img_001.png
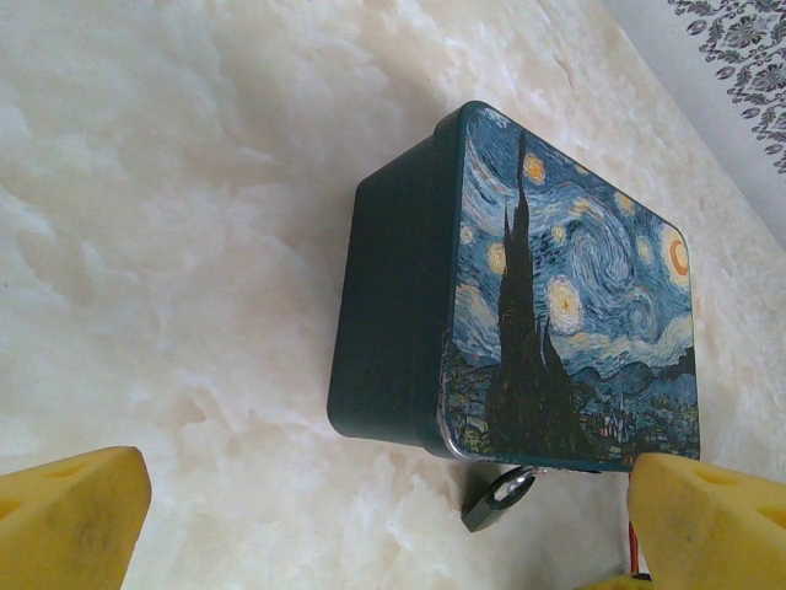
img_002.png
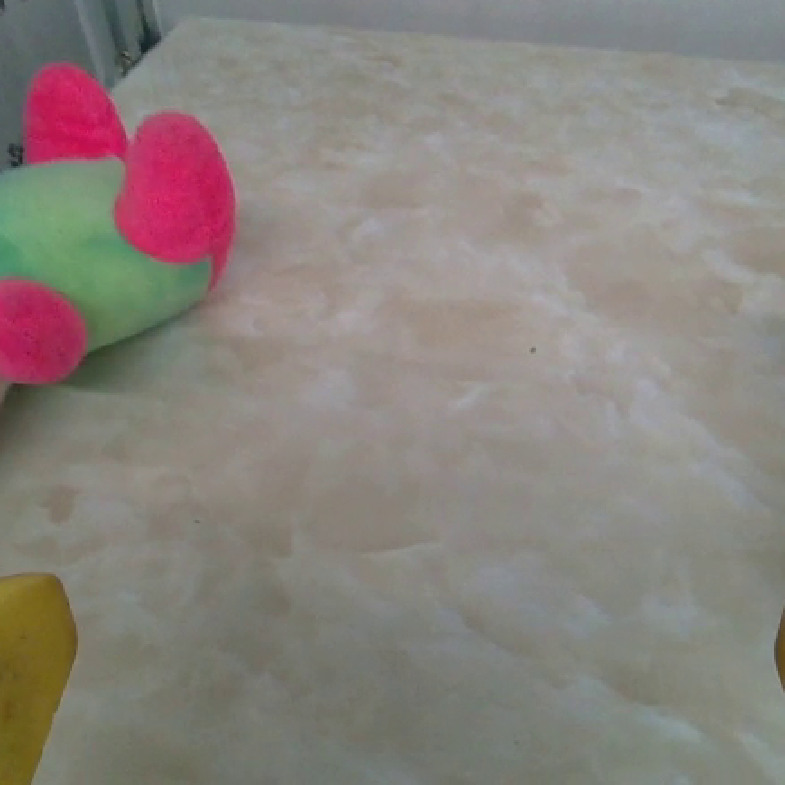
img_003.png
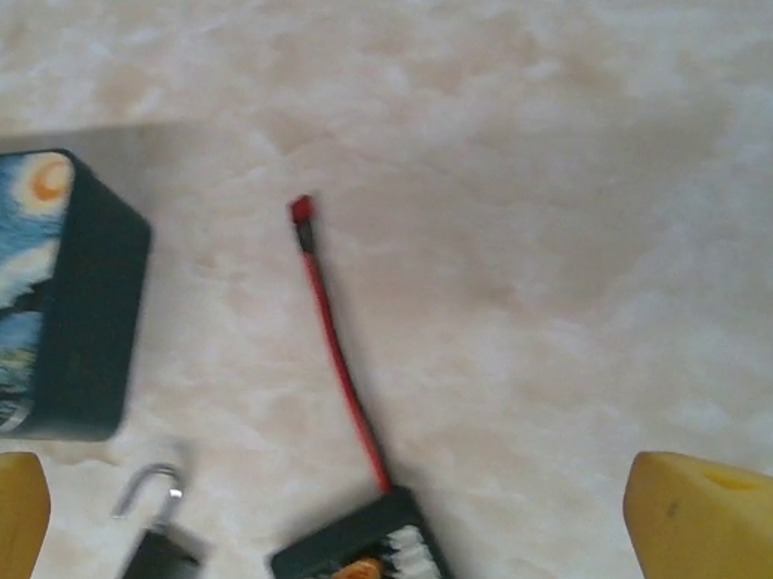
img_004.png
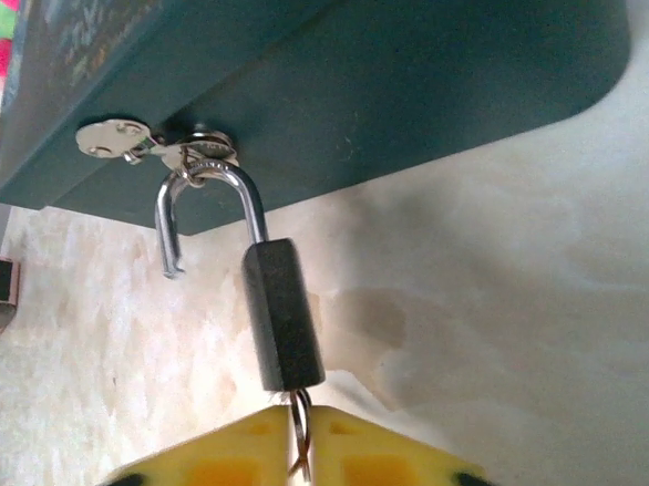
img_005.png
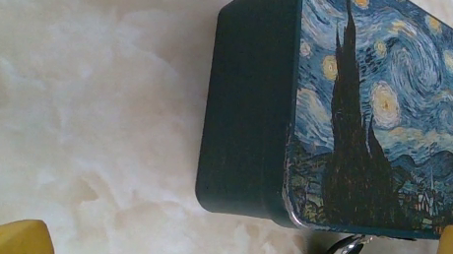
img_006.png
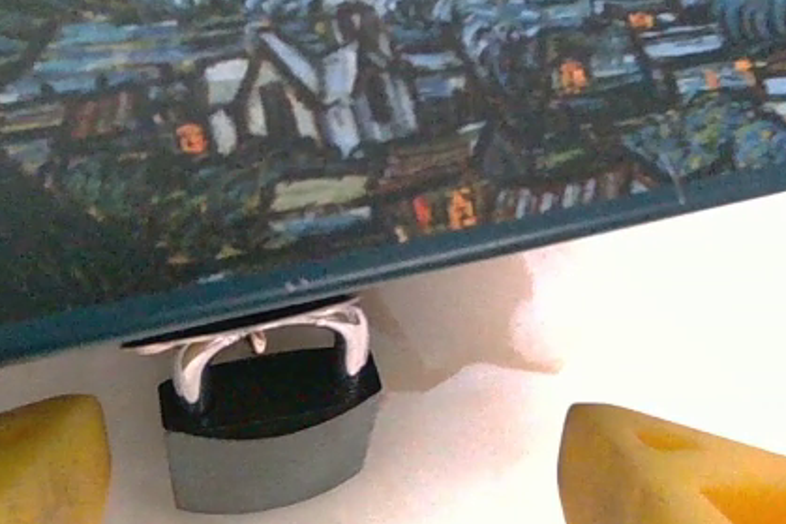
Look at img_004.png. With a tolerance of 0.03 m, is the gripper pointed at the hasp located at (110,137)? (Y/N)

N

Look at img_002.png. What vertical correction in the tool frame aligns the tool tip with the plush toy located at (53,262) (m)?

Up by 0.004 m

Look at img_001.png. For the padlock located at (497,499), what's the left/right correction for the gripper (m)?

Right by 0.049 m

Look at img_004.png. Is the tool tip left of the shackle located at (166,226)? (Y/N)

N

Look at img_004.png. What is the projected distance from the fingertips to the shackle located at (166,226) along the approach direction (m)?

0.030 m

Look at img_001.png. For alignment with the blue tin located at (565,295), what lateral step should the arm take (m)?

Right by 0.070 m

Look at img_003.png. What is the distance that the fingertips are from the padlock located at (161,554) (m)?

0.210 m

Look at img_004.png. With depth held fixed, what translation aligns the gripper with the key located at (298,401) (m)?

Left by 0.001 m and up by 0.009 m

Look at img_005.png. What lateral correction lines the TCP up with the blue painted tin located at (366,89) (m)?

Right by 0.057 m

